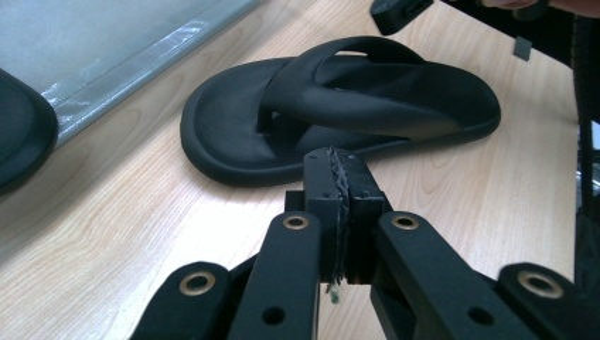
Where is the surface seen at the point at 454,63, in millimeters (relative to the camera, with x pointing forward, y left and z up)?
(347, -176, 122)

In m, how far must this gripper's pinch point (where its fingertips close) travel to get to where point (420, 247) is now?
0.050

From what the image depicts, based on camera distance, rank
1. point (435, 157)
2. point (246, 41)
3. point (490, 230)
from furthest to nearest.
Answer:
point (246, 41)
point (435, 157)
point (490, 230)

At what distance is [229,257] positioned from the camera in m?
0.192

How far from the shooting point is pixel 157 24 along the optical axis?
277 millimetres

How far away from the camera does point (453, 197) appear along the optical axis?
9.90 inches

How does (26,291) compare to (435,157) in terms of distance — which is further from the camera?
(435,157)

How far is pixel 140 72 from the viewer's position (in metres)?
0.243

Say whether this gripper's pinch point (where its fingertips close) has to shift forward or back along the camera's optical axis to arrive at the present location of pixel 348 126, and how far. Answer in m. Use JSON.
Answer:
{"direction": "forward", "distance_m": 0.078}

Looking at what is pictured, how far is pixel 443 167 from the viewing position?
0.872 ft

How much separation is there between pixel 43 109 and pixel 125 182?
0.201 ft

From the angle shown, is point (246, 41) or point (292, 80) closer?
point (292, 80)

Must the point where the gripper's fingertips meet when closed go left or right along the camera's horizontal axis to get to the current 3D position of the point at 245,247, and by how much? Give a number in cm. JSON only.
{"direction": "left", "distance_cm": 4.5}

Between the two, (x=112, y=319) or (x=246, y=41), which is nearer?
(x=112, y=319)

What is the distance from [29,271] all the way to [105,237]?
0.126ft

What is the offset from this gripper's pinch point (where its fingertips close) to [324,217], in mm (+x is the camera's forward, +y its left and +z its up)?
(-30, 3, -11)

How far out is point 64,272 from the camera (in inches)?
6.69

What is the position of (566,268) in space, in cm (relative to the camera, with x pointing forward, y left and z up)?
(23.9, -20.9, -7.7)

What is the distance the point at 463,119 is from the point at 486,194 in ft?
0.219

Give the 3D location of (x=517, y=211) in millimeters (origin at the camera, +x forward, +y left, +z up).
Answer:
(258, -184, -35)

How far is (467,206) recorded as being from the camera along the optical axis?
25.0 cm

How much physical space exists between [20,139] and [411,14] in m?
0.251

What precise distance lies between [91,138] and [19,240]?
0.075 metres

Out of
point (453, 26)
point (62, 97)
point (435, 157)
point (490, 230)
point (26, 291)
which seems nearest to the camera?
point (26, 291)

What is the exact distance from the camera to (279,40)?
307mm

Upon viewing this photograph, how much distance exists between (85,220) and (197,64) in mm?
154

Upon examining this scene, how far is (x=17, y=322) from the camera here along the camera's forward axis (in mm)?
155
